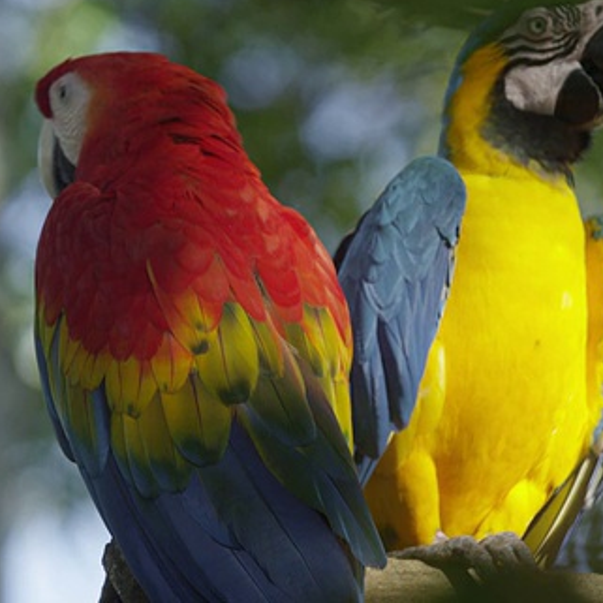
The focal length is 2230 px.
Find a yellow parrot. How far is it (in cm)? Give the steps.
Pixel: (500, 292)
Opposite edges: (455, 534), (551, 10)
Apparent span = √((551 − 455)² + (534 − 10)²) = 533 px
Physical span ≈ 34.0 cm
Depth = focal length × physical span ÷ apparent span = 2230 × 34.0 ÷ 533 = 142.3 cm
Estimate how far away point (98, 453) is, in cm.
117.5
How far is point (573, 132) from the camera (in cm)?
149.8
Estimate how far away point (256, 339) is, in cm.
115.8
